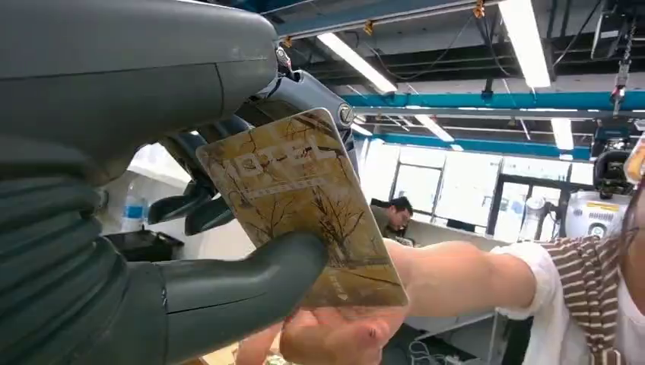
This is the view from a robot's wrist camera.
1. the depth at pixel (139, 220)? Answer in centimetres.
119.0 cm
